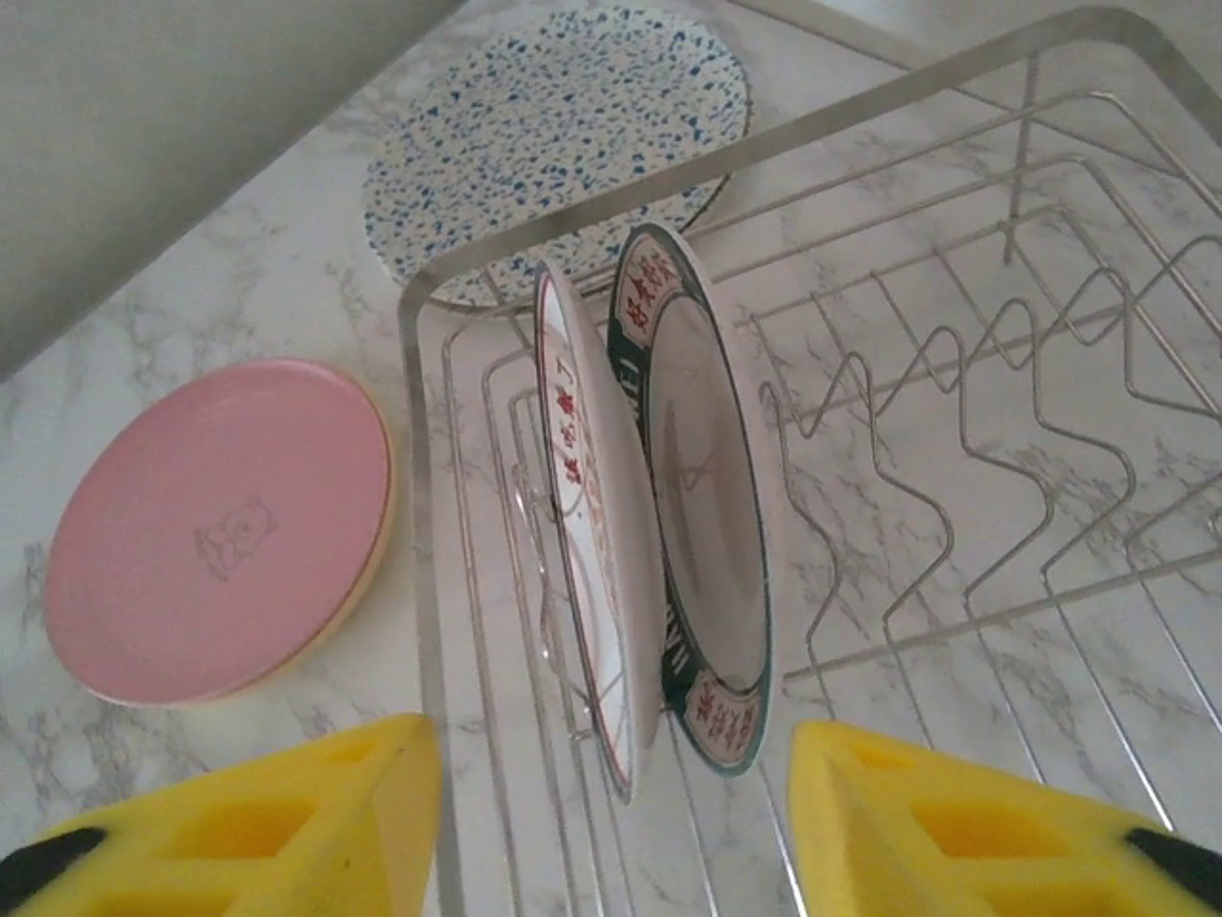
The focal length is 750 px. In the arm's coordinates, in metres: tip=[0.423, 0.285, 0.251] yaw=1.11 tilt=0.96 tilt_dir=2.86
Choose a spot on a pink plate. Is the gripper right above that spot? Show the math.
Pink plate: at (218, 533)
Spot straight below the gripper: (762, 839)
Gap right in the picture ≈ -0.282 m
Gap up in the picture ≈ 0.152 m
Picture right, in the arm's axes = (cos(yaw), sin(yaw)) = (cos(1.11), sin(1.11)) = (0.445, 0.896)
Picture up, in the arm's axes = (-sin(yaw), cos(yaw)) = (-0.896, 0.445)
Move = gap right × picture right + gap up × picture up = -0.282 × (0.445, 0.896) + 0.152 × (-0.896, 0.445) = (-0.262, -0.185) m
New position = tip + move = (0.423, 0.285) + (-0.262, -0.185) = (0.161, 0.100) m
Distance to move = √((-0.262)² + (-0.185)²) = 0.321 m
Lined up (within 0.02 m)? 0.321 ≥ 0.02, so no
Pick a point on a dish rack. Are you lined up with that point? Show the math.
Dish rack: at (986, 348)
Spot straight below the gripper: (762, 839)
Gap right in the picture ≈ 0.124 m
Gap up in the picture ≈ 0.208 m
Picture right, in the arm's axes = (cos(yaw), sin(yaw)) = (cos(1.11), sin(1.11)) = (0.445, 0.896)
Picture up, in the arm's axes = (-sin(yaw), cos(yaw)) = (-0.896, 0.445)
Move = gap right × picture right + gap up × picture up = 0.124 × (0.445, 0.896) + 0.208 × (-0.896, 0.445) = (-0.131, 0.204) m
New position = tip + move = (0.423, 0.285) + (-0.131, 0.204) = (0.292, 0.489) m
Distance to move = √((-0.131)² + 0.204²) = 0.242 m
Lined up (within 0.02 m)? 0.242 ≥ 0.02, so no
